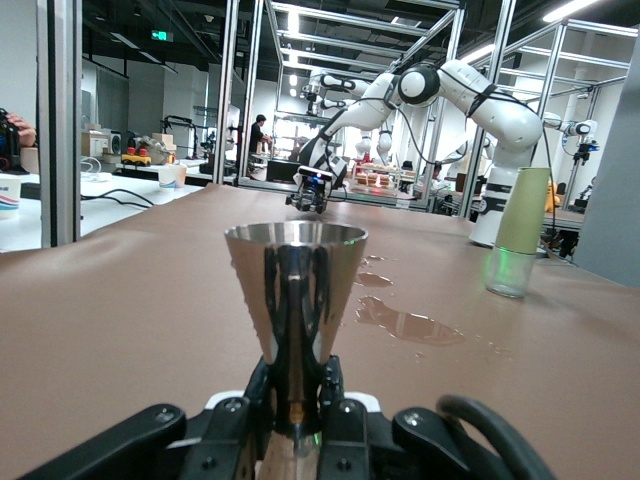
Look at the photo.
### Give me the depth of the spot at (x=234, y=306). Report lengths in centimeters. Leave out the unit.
50.0

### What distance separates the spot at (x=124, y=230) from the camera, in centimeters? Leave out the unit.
78.1

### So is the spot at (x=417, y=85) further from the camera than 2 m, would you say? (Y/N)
N

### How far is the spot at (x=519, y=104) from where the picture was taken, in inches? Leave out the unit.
40.5

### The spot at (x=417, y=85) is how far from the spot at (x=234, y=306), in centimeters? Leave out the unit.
91.1

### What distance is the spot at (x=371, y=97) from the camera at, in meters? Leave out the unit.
1.273

